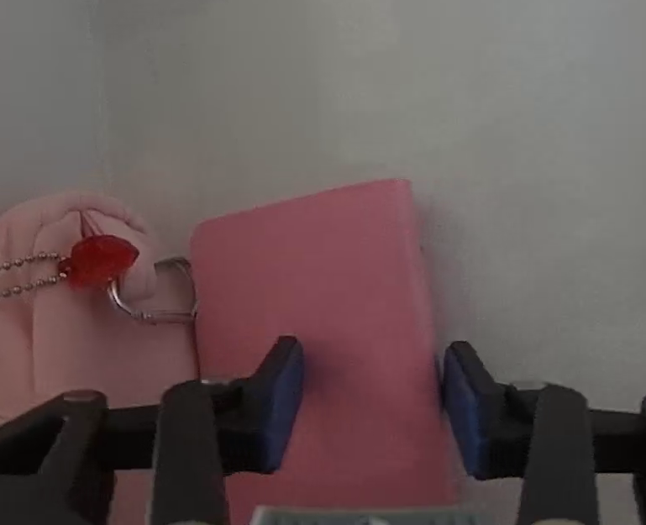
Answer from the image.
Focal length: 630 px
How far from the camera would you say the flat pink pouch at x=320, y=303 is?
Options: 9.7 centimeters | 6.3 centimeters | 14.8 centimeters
14.8 centimeters
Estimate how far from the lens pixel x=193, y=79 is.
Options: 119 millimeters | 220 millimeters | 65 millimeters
220 millimeters
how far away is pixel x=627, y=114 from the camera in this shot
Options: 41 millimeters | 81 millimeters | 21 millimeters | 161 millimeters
161 millimeters
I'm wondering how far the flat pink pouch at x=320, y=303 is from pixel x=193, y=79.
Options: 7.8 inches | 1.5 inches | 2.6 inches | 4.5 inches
4.5 inches
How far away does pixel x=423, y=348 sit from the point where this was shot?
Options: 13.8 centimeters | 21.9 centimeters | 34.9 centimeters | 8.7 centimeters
13.8 centimeters
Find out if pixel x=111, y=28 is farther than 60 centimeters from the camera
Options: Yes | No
No
